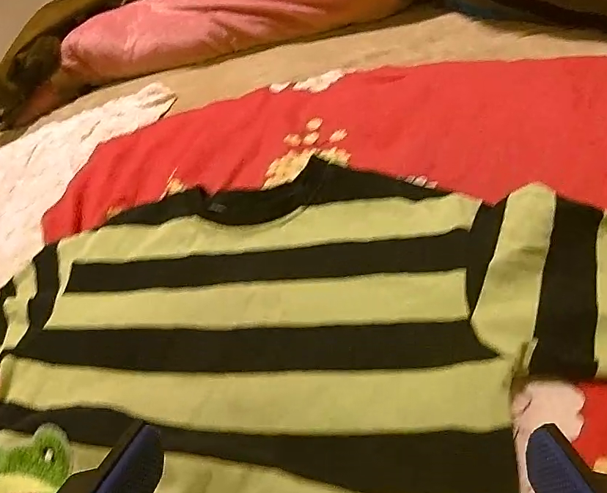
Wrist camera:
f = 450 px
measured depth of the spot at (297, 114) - 54.4 centimetres.
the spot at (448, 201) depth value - 36.1 centimetres.
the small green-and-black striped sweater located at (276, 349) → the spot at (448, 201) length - 18.6 centimetres.
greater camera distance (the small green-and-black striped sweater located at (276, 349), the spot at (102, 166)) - The spot at (102, 166).
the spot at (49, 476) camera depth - 26.6 centimetres.
